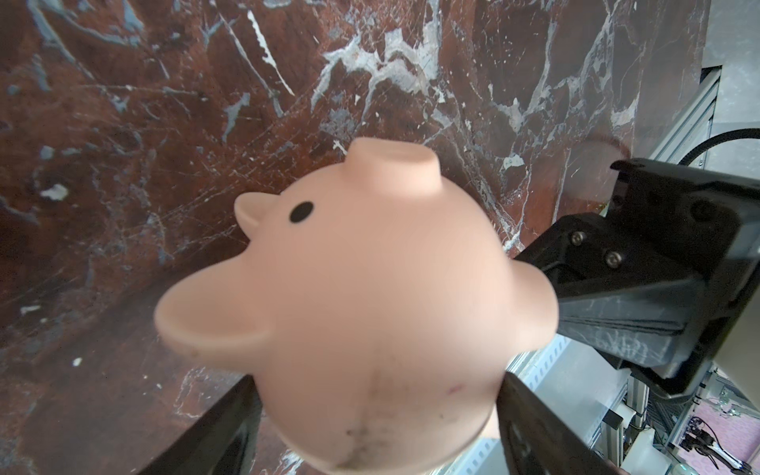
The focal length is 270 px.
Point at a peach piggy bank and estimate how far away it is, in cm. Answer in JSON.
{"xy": [376, 310], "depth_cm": 6.2}
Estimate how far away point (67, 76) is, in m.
0.09
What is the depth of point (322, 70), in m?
0.13
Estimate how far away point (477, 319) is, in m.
0.07
